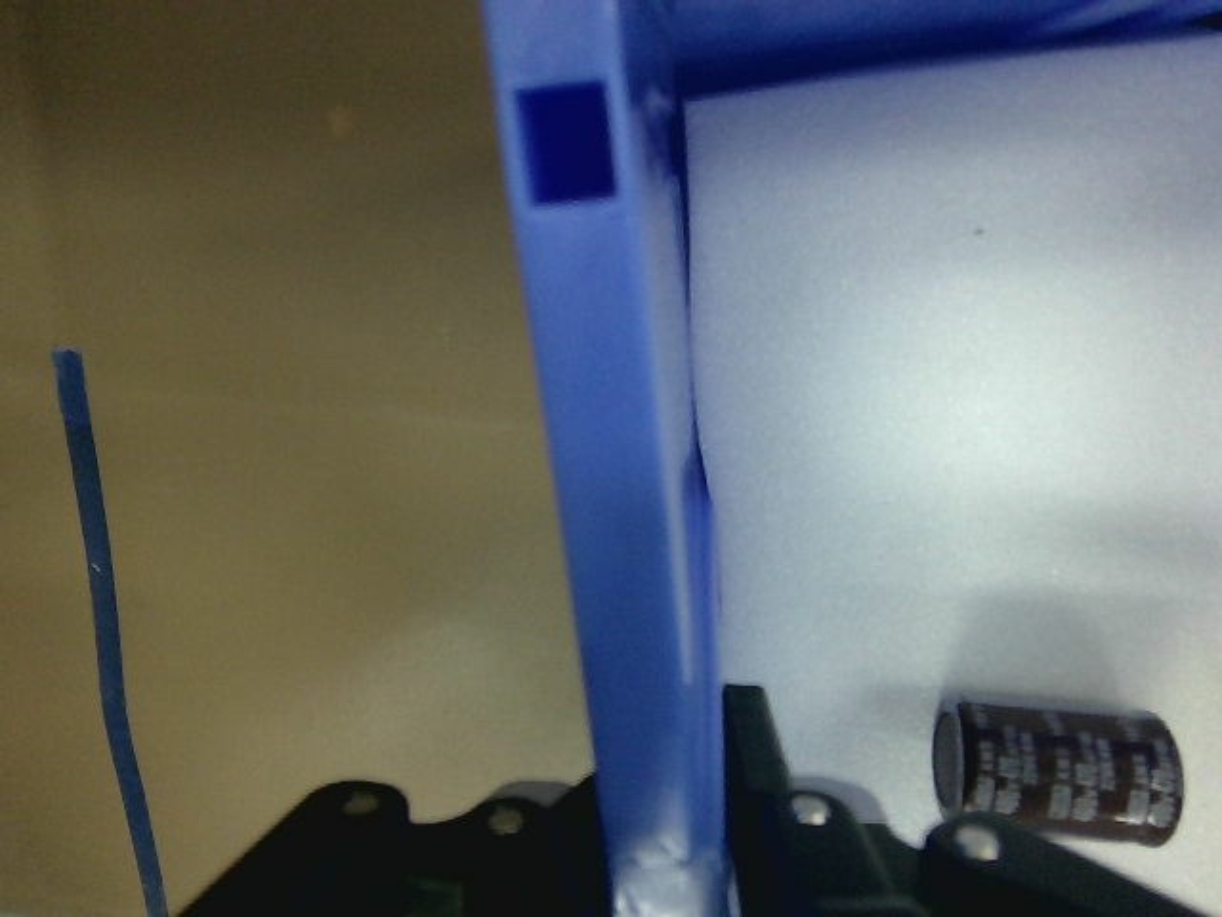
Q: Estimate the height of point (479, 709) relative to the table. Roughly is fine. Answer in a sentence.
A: Relative to the table, the height of point (479, 709) is 0 cm.
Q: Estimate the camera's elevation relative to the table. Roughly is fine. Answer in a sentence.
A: The lens's height over the table is 23 cm.
